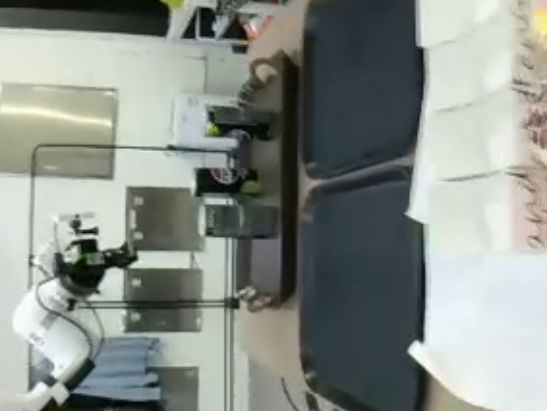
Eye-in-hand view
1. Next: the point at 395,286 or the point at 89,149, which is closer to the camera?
the point at 395,286
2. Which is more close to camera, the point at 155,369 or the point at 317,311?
the point at 317,311
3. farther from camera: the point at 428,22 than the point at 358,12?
no
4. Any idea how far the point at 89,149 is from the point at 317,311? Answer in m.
3.577 m
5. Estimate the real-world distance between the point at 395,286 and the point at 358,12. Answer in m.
0.328 m
